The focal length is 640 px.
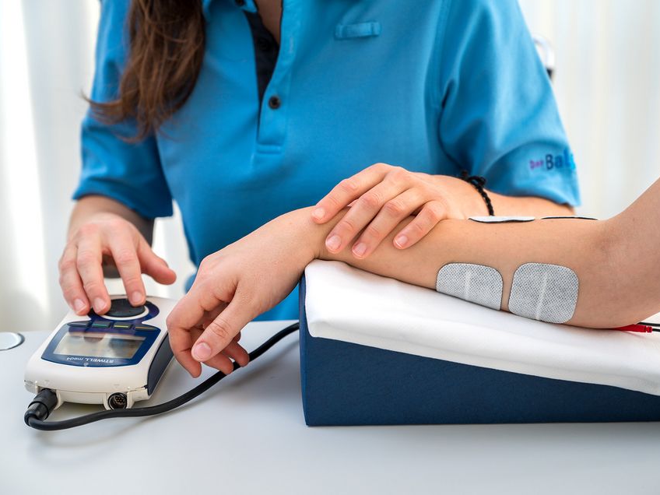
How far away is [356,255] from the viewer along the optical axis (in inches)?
24.1

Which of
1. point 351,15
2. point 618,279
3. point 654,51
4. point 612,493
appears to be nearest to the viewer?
point 612,493

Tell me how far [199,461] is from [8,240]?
1.43 m

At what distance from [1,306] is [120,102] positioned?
3.29ft

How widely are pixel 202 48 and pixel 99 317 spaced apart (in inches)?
18.0

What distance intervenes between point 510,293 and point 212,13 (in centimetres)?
64

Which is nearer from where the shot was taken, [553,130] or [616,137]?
[553,130]

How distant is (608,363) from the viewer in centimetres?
51

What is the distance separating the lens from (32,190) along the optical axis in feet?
5.60

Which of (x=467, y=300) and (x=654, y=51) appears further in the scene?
(x=654, y=51)

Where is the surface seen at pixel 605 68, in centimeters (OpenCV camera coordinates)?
(84, -55, 193)

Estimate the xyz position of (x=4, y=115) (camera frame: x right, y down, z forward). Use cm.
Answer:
(-83, -34, 165)

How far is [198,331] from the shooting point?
630mm

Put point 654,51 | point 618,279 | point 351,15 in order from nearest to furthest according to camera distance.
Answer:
1. point 618,279
2. point 351,15
3. point 654,51

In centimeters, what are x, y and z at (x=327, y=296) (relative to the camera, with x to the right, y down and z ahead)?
(0, 4, 53)

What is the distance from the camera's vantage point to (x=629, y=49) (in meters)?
1.93

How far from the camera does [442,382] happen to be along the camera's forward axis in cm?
54

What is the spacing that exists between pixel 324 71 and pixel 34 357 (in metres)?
0.54

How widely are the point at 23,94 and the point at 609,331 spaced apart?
1573 mm

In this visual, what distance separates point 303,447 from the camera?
1.70ft

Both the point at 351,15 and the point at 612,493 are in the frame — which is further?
the point at 351,15

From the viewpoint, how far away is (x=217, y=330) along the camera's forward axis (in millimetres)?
586

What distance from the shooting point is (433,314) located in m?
0.54
